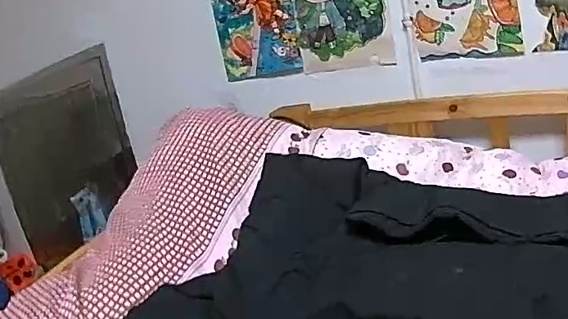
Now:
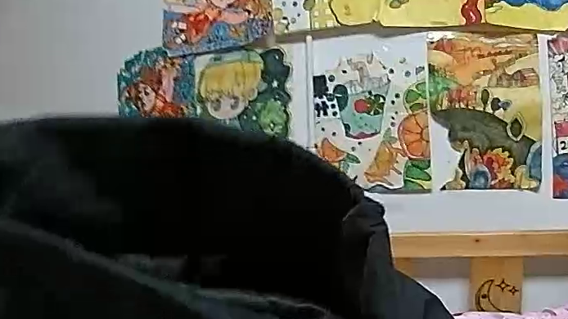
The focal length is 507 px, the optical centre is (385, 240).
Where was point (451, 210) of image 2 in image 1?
[543, 71]
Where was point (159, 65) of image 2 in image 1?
out of view
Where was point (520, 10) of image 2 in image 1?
out of view
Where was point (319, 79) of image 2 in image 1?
out of view
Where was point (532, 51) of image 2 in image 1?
out of view
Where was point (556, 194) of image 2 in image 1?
out of view
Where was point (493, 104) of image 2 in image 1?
out of view
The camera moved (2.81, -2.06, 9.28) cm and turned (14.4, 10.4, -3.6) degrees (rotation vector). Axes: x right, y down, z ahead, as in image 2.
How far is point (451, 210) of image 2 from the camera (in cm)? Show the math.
In image 1: (543, 71)
Lens distortion: too large to triangulate
Depth by eye ≈ 115.3 cm
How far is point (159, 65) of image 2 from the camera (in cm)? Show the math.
In image 1: out of view, so can't triangulate
Depth by eye ≈ 115.0 cm
